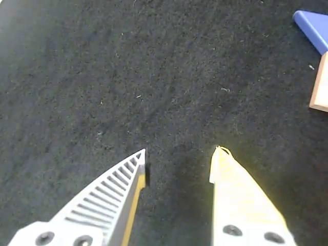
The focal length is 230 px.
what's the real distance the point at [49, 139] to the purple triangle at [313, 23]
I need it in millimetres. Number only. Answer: 189
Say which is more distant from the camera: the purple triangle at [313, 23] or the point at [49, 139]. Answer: point at [49, 139]
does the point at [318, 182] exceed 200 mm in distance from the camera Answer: no
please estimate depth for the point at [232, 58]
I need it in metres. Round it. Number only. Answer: 0.16
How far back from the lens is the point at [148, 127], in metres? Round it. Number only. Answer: 0.16
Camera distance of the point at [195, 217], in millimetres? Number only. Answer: 140
